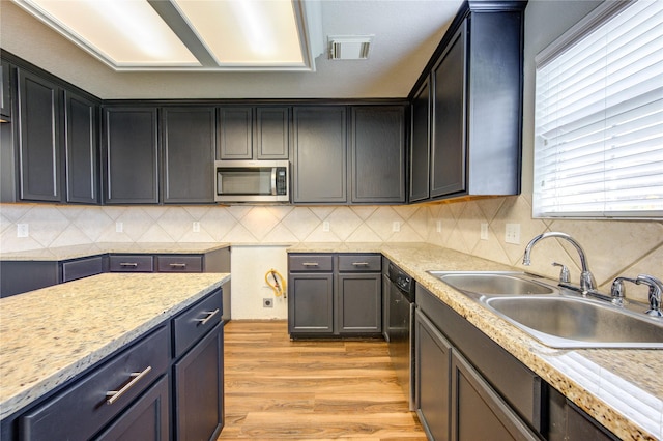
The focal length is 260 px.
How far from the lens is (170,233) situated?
299cm

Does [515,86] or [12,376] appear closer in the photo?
[12,376]

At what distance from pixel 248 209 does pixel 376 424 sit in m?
2.33

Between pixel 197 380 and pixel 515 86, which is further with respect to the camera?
pixel 515 86

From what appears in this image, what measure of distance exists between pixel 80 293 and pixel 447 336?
58.7 inches

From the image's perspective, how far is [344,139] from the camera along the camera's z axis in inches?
105

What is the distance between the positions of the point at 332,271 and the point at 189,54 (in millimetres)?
1973

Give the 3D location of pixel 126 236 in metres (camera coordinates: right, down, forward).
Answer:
(-2.32, 0.18, 2.98)

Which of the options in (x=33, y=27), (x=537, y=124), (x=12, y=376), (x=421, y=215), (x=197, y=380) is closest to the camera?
(x=12, y=376)

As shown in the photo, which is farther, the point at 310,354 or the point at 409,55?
the point at 310,354

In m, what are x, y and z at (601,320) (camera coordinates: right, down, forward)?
(0.91, 0.34, 0.89)

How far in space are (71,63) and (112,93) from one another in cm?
50

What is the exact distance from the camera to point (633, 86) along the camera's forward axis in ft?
3.07

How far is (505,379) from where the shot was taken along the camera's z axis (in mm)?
722

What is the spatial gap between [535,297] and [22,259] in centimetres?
331

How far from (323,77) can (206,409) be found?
232 cm

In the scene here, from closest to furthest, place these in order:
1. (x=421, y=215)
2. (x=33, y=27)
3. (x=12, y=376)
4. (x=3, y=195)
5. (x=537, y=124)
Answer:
(x=12, y=376), (x=537, y=124), (x=33, y=27), (x=3, y=195), (x=421, y=215)

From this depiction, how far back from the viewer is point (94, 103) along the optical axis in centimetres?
259

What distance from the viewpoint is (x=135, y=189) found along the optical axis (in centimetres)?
269

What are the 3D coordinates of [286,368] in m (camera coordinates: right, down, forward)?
(-0.35, 1.15, 2.04)

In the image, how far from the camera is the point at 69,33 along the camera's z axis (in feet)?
5.04

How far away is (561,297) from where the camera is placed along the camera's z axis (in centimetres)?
100

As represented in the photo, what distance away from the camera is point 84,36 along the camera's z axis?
159cm
